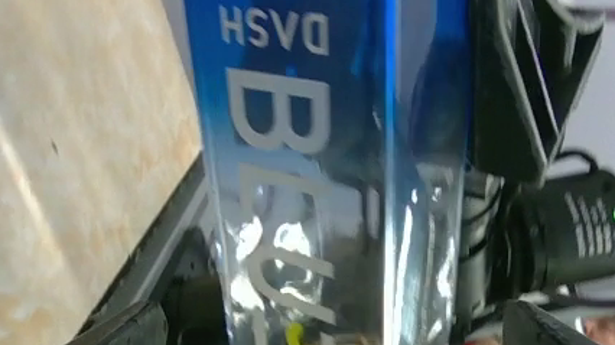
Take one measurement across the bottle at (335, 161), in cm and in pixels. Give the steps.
Real size ≈ 7.2 cm
Endpoints: (205, 161), (464, 161)
Apparent size = 464 − 205 = 259 px
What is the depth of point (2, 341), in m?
0.264
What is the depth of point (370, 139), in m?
0.141
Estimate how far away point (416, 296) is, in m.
0.174
